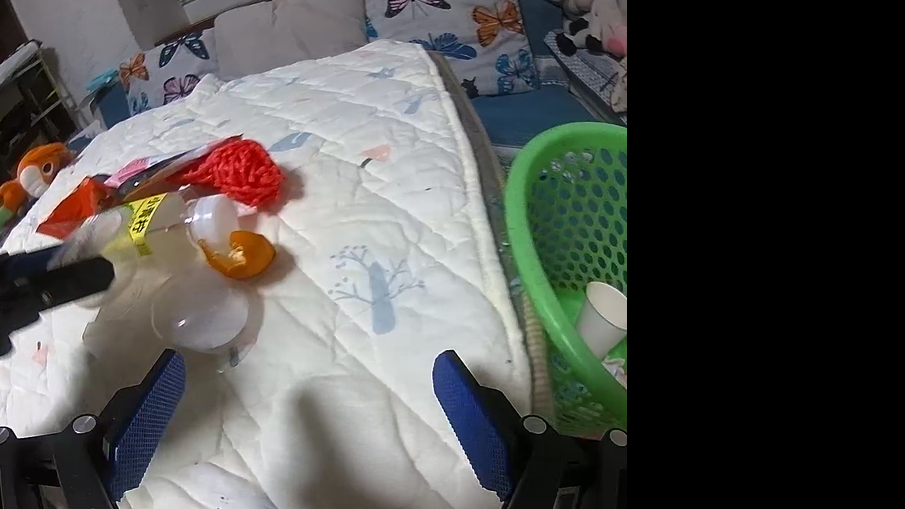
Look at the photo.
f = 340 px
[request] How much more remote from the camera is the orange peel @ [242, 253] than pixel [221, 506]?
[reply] The orange peel @ [242, 253] is 2.6 inches farther back.
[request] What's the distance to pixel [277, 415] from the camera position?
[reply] I'd estimate 5.9 inches.
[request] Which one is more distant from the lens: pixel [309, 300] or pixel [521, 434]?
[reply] Pixel [309, 300], by depth.
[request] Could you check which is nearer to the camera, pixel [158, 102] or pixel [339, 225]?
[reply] Pixel [339, 225] is in front.
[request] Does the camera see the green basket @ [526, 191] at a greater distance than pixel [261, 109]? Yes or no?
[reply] no
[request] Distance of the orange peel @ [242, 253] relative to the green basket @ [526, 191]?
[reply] roughly 7.3 inches
